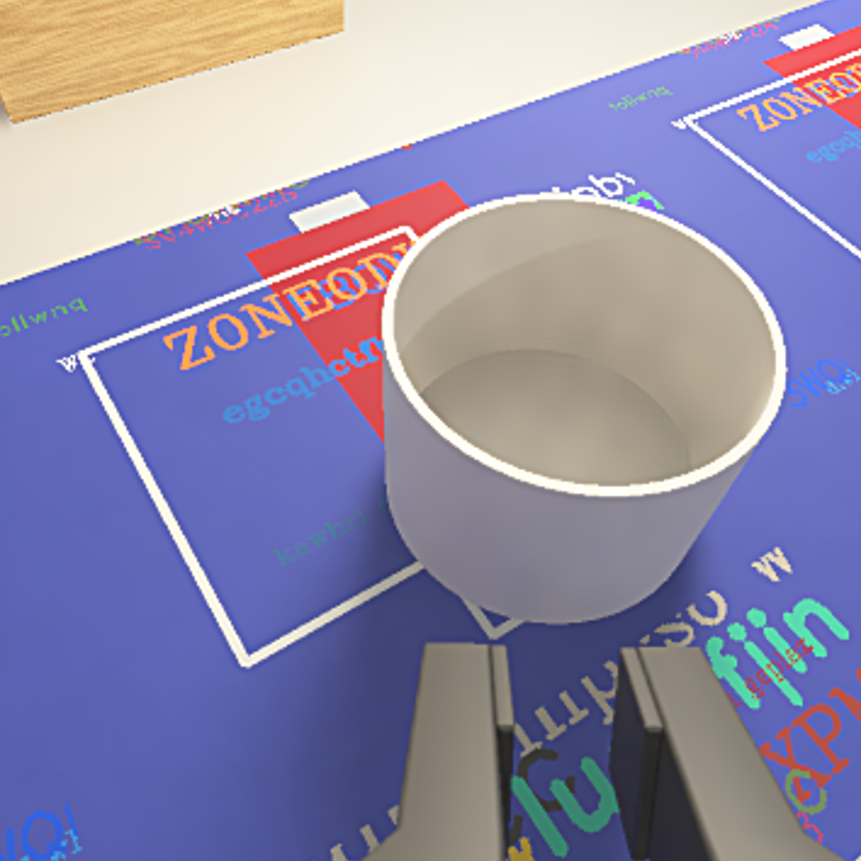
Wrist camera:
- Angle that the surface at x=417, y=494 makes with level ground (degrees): 89
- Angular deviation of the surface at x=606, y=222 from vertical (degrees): 0
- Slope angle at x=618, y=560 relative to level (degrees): 89
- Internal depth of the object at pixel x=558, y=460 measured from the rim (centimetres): 6.5
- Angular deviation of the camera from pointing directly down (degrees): 36
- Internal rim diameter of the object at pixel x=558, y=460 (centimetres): 9.8
